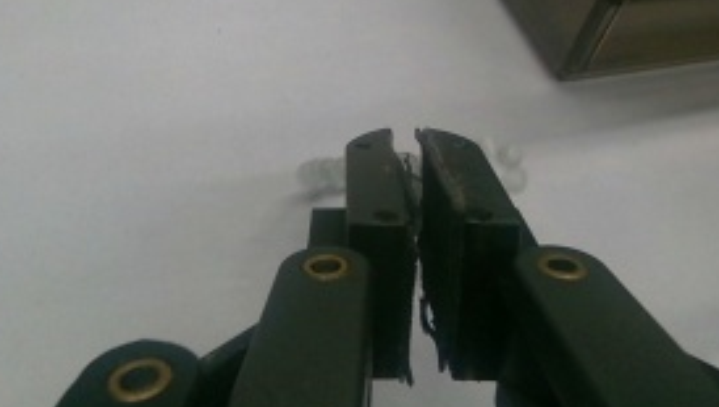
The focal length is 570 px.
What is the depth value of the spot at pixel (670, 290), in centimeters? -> 14.9
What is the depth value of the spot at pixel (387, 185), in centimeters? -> 9.3
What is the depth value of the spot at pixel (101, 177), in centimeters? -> 15.2
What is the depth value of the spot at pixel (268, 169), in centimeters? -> 15.8
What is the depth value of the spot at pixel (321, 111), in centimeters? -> 17.2
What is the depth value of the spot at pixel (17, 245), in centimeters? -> 13.9
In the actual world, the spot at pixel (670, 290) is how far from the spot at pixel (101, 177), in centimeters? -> 15.3
